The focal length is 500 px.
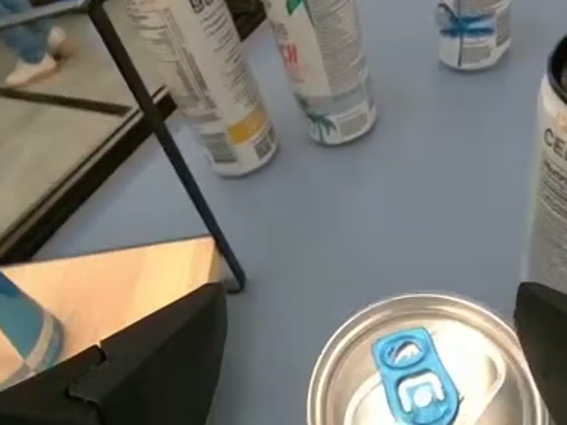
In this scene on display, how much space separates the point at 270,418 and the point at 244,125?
0.641ft

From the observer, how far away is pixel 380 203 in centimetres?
32.4

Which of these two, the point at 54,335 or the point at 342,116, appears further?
the point at 342,116

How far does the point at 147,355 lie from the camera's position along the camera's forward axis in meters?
0.07

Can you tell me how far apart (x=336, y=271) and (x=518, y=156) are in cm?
14.7

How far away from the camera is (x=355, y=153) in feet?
1.20

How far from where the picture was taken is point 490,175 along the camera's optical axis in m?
0.31

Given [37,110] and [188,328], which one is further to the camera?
[37,110]

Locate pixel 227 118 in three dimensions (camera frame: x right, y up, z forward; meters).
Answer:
(-0.037, 0.064, 0.342)

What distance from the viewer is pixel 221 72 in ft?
1.05

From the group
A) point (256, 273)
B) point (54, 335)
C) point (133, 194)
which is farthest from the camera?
point (133, 194)

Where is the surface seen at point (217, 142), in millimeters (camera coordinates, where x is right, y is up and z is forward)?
(-46, 50, 357)

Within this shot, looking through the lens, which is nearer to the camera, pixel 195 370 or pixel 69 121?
pixel 195 370

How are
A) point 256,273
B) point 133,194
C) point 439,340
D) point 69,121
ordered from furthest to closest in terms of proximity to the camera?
point 69,121 > point 133,194 > point 256,273 > point 439,340

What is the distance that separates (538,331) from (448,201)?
0.23m

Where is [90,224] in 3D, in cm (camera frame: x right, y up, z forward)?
(-14.8, -1.0, 39.6)

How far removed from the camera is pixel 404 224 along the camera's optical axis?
306 mm

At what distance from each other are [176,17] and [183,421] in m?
0.26

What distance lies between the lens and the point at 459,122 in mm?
357

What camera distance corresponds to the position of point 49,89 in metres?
2.64

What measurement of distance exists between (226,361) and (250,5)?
396 mm

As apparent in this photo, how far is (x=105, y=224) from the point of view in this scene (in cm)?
39.0
